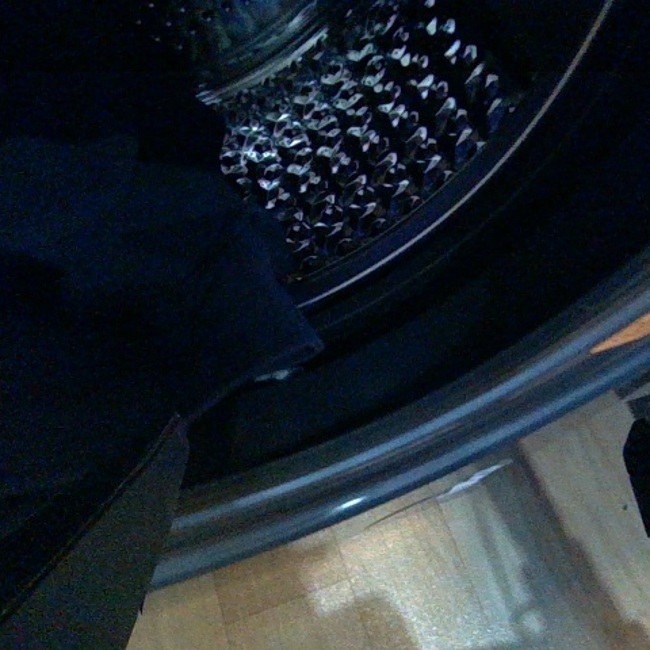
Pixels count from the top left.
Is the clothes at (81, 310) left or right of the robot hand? Left.
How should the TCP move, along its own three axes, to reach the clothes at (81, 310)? 0.125 m left / 0.040 m down / 0.125 m forward.
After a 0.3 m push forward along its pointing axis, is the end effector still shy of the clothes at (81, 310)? No.
